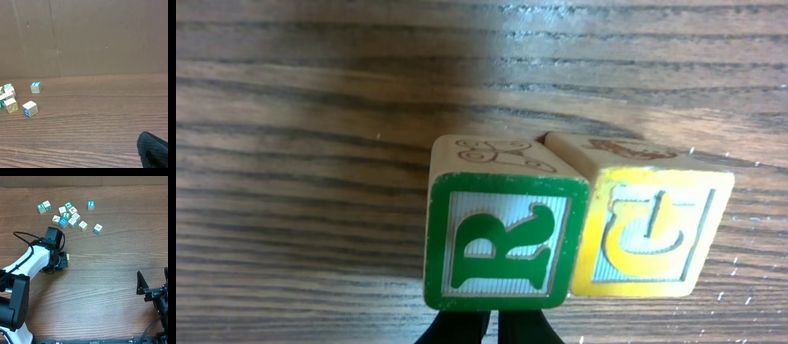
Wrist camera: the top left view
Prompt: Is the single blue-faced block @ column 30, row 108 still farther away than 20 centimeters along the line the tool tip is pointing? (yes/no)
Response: yes

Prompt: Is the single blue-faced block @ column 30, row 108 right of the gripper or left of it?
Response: left

